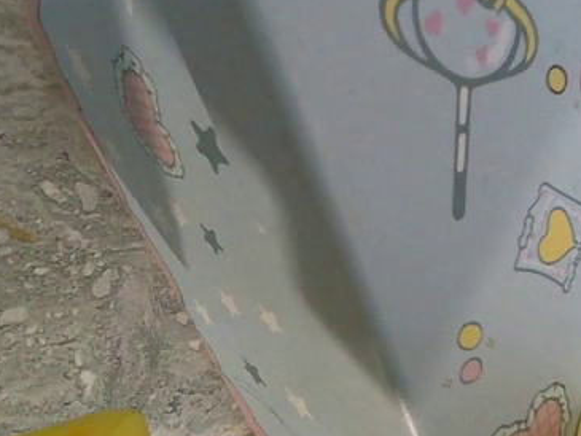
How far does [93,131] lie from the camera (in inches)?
4.33

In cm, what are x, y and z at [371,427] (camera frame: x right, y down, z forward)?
(1.0, 2.5, 7.5)

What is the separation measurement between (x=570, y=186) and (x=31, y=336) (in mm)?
94

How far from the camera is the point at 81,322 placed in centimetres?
12.0

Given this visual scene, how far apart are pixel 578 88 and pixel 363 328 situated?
0.037 m

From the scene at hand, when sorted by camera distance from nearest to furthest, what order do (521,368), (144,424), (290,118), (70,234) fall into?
(290,118) → (521,368) → (144,424) → (70,234)

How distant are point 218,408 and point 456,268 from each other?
0.091 m

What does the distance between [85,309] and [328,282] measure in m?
0.072

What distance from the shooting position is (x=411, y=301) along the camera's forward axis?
2.41 inches

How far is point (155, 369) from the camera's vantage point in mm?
130

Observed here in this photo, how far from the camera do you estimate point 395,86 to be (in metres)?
0.054

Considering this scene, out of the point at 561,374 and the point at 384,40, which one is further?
the point at 561,374

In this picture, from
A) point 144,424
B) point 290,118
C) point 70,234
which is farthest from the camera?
point 70,234

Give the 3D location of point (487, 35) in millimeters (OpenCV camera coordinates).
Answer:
(19, -18, 58)

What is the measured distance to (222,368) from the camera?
13.3 centimetres

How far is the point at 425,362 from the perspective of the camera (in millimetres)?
64

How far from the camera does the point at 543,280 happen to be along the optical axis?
0.073m

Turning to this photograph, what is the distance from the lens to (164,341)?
0.130m

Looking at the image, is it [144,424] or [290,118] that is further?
[144,424]

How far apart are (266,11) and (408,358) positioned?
36mm

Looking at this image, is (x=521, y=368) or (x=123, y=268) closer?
(x=521, y=368)

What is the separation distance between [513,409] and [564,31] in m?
0.045

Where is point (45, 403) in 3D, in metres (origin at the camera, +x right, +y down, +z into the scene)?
(-0.045, 0.034, 0.119)
